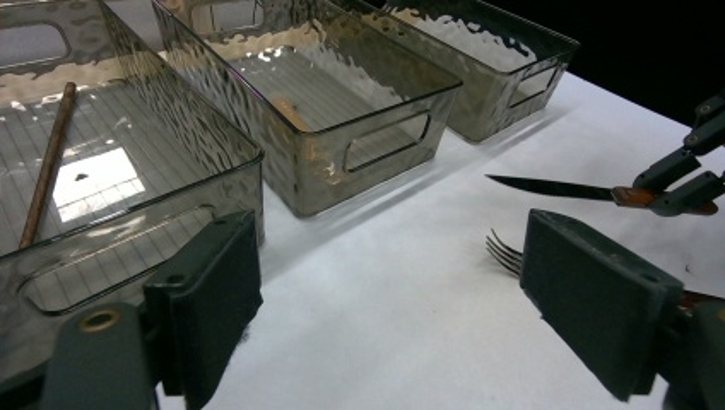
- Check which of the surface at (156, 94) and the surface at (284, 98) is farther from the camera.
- The surface at (284, 98)
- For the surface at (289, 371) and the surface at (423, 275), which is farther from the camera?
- The surface at (423, 275)
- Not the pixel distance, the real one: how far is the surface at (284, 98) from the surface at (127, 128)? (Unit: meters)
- 0.144 m
